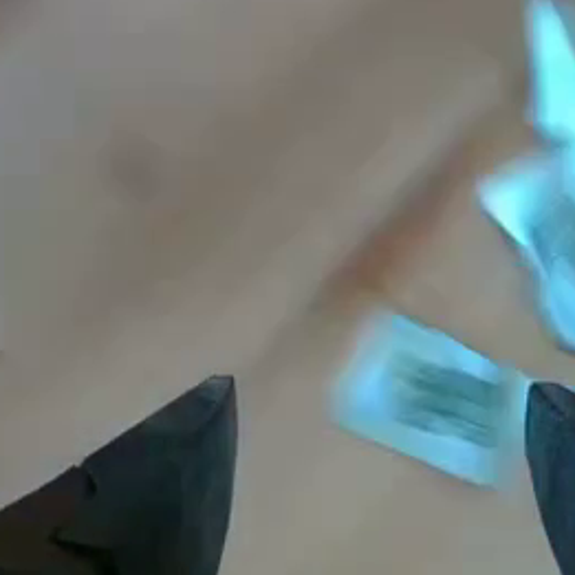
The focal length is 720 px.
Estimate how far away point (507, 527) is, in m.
0.220
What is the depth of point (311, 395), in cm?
18.7
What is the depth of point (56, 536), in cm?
6.1
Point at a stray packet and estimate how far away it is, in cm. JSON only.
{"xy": [432, 399], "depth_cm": 19.9}
